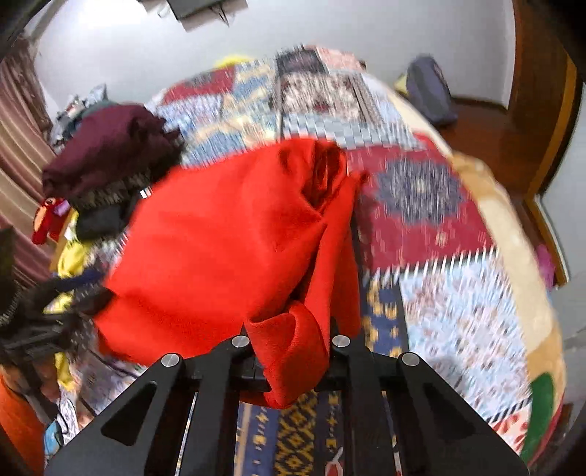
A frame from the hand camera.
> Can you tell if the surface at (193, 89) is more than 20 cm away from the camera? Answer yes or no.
Yes.
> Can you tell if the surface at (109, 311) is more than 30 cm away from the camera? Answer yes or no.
No.
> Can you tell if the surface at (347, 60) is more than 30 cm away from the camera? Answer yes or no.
Yes.
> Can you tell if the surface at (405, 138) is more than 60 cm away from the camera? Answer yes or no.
No.
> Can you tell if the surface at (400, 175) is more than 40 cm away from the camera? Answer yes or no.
No.
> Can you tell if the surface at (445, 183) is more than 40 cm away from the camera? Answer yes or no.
No.
